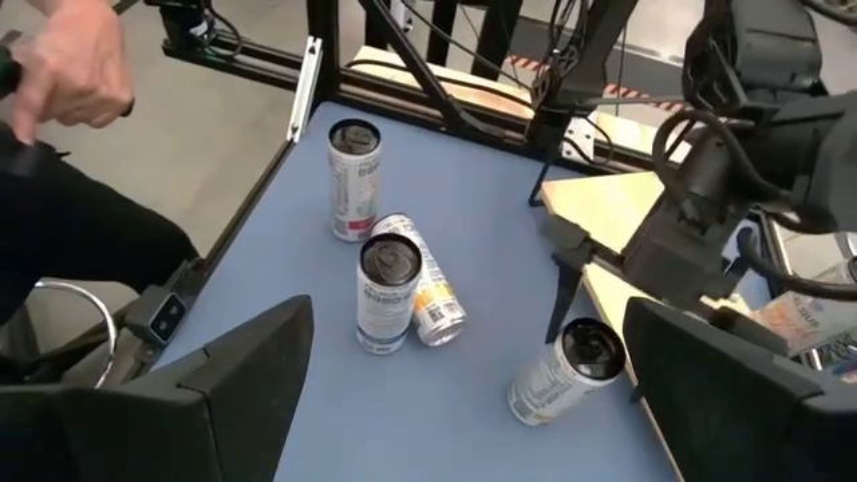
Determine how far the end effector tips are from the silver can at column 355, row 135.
375 mm
